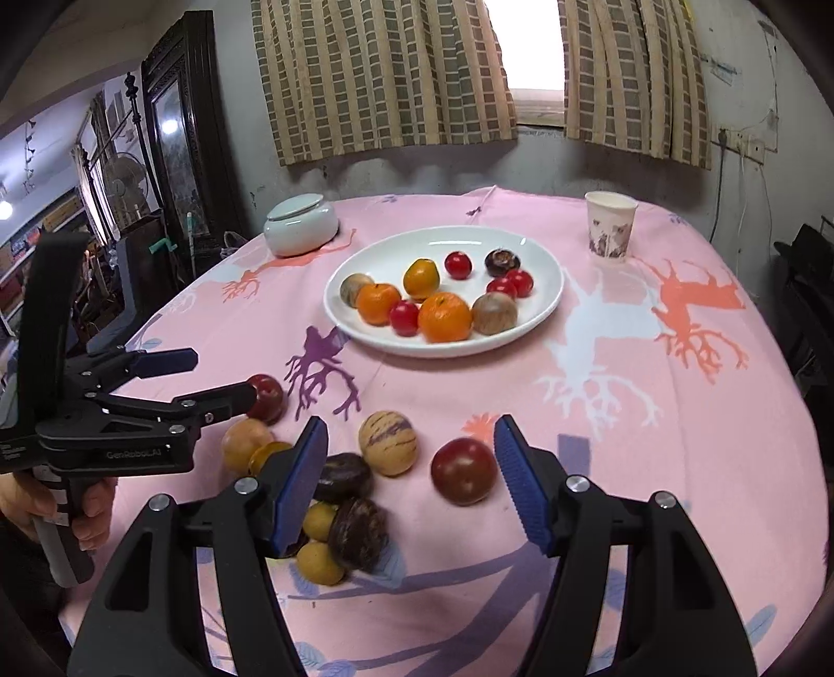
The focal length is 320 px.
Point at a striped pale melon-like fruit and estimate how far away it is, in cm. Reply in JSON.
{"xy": [386, 436], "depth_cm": 18.4}
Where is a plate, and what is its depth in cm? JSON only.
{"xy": [386, 259], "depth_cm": 41.3}
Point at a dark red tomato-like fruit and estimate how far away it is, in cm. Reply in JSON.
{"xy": [464, 468], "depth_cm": 16.4}
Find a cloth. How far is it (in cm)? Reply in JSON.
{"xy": [655, 379], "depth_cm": 20.5}
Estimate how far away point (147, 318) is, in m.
1.456
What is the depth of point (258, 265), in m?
0.519
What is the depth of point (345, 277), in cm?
37.4
